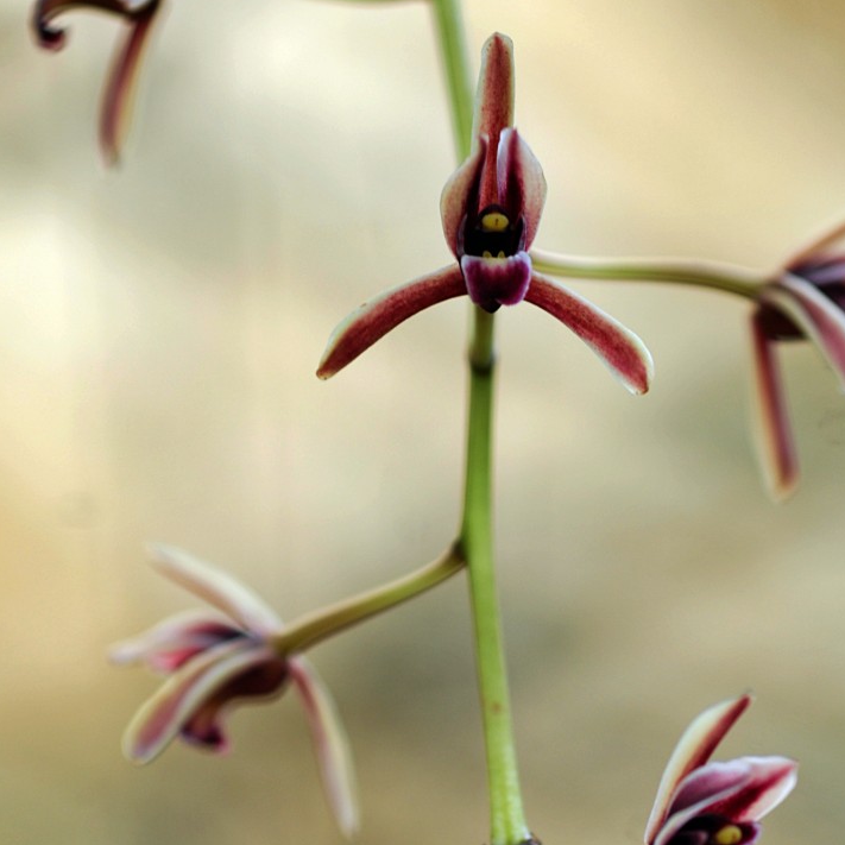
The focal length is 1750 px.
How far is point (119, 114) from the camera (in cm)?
19.5
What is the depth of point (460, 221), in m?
0.14
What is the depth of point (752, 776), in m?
0.14
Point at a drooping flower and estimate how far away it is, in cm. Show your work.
Pixel: (492, 243)
Edge pixels: (486, 43), (498, 308)
Span in pixels = sqrt((498 - 486)^2 + (308 - 43)^2) = 265 px
Actual span: about 2.1 cm
Depth = focal length * actual span / span in pixels = 1750 * 2.1 / 265 = 13.9 cm
